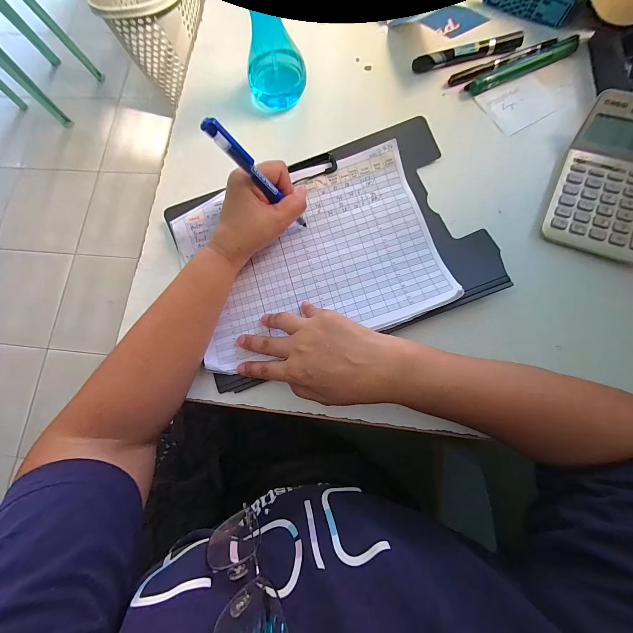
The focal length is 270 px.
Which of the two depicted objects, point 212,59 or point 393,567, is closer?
point 393,567

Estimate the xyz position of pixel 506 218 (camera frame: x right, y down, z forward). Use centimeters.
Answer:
(22.3, -11.5, 32.1)

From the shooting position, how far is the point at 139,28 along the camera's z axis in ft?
2.828

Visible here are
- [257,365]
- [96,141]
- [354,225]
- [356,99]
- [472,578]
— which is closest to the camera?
[472,578]

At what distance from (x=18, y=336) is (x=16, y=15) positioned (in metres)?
1.382

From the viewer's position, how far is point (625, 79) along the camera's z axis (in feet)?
1.070

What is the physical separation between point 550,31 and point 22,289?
1715 millimetres

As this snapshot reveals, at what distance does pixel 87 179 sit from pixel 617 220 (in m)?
1.681

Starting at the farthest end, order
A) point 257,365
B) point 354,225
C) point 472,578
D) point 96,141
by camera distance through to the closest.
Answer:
point 96,141, point 354,225, point 257,365, point 472,578

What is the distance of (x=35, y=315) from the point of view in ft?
3.704

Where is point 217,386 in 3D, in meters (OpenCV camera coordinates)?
(-0.111, 0.079, 0.308)

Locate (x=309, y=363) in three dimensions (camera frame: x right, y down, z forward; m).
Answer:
(-0.006, 0.042, 0.245)

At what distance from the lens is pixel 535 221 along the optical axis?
315 mm

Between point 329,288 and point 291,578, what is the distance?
26.2cm

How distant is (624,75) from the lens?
0.326m

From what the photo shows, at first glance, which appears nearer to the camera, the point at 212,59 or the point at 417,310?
the point at 417,310

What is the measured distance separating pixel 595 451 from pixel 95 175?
1.699 m

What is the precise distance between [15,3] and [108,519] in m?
2.131

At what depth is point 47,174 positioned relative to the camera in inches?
47.13

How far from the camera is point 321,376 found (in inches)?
9.61

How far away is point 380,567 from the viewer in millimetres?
201

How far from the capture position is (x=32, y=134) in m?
1.321

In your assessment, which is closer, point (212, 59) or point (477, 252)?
point (477, 252)
